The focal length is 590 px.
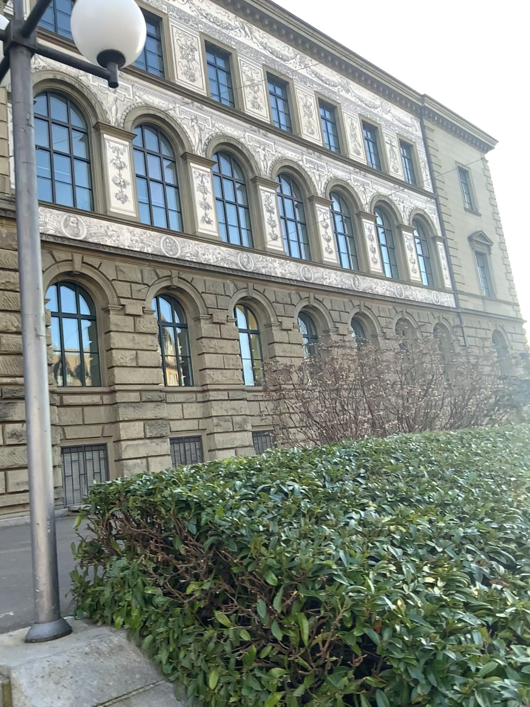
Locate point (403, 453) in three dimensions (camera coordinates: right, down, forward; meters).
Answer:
(0.79, 0.61, 3.35)

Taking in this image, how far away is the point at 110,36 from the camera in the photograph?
3.74m

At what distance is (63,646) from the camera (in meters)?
2.56

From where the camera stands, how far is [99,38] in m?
3.74

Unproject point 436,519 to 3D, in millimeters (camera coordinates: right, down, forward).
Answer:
(740, 743, 2521)

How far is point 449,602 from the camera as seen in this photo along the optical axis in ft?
6.47

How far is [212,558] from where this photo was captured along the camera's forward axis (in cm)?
239

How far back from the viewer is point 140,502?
2.81 m

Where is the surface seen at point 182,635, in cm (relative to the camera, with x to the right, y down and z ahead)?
(-33, 117, 238)

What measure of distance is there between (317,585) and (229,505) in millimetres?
511

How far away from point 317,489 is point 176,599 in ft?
2.50

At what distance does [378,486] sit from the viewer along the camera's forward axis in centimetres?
277

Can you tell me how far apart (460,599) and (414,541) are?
0.35 metres

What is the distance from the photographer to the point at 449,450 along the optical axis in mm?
3492

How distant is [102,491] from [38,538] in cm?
42

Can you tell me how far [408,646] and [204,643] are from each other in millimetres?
866

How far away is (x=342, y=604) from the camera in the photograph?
6.40ft
